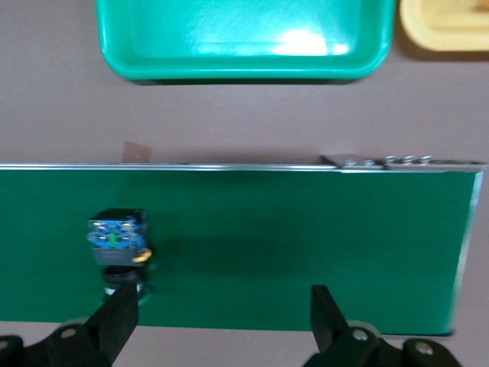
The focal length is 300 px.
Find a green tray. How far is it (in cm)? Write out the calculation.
Location: (151, 38)
Endpoints: (99, 39), (390, 39)
Size in the image = 390 - 99 = 291 px
Real size ≈ 25.1 cm
Depth = focal length × real size / size in the image = 300 × 25.1 / 291 = 25.9 cm
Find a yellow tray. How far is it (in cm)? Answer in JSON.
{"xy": [437, 24], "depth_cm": 26.2}
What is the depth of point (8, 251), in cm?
26.0
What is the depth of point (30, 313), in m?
0.274
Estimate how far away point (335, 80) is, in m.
0.279
